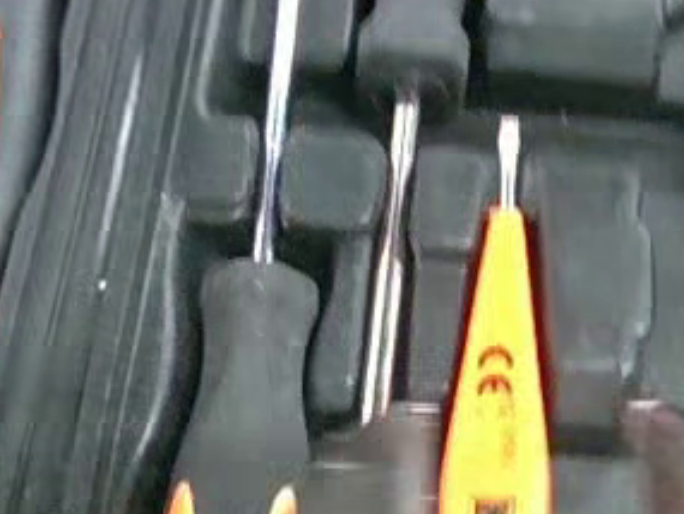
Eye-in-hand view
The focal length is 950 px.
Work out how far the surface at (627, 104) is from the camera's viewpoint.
around 18.3 cm

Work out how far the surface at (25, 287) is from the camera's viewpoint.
around 15.3 cm

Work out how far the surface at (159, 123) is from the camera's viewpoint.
around 16.8 cm

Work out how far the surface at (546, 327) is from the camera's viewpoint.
around 15.4 cm

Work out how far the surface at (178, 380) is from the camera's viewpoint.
around 15.2 cm

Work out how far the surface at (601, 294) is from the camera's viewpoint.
around 15.6 cm

